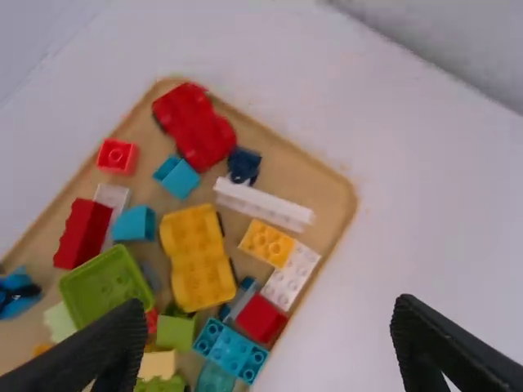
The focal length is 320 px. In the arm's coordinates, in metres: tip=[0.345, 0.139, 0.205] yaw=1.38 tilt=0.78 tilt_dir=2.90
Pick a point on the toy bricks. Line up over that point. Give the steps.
Toy bricks: at (195, 253)
Where the gripper would land: (259, 308)
Offset right in the picture: about -0.061 m
Offset up in the picture: about 0.051 m
Picture right, in the arm's axes = (cos(yaw), sin(yaw)) = (cos(1.38), sin(1.38)) = (0.190, 0.982)
Picture up, in the arm's axes = (-sin(yaw), cos(yaw)) = (-0.982, 0.190)
Move = offset right * picture right + offset up * picture up = -0.061 * (0.190, 0.982) + 0.051 * (-0.982, 0.190) = (-0.062, -0.050) m
Goal = tip + move = (0.345, 0.139) + (-0.062, -0.050) = (0.283, 0.089) m
Length of the move = sqrt((-0.062)^2 + (-0.050)^2) = 0.080 m
Already lined up (within 0.02 m)? 0.080 >= 0.02, so no
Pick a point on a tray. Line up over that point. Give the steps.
Tray: at (320, 192)
Where the gripper would land: (259, 308)
Offset right in the picture: about 0.068 m
Offset up in the picture: about 0.121 m
Picture right, in the arm's axes = (cos(yaw), sin(yaw)) = (cos(1.38), sin(1.38)) = (0.190, 0.982)
Picture up, in the arm's axes = (-sin(yaw), cos(yaw)) = (-0.982, 0.190)
Move = offset right * picture right + offset up * picture up = 0.068 * (0.190, 0.982) + 0.121 * (-0.982, 0.190) = (-0.106, 0.090) m
Goal = tip + move = (0.345, 0.139) + (-0.106, 0.090) = (0.239, 0.229) m
Length of the move = sqrt((-0.106)^2 + 0.090^2) = 0.139 m
Already lined up (within 0.02 m)? 0.139 >= 0.02, so no
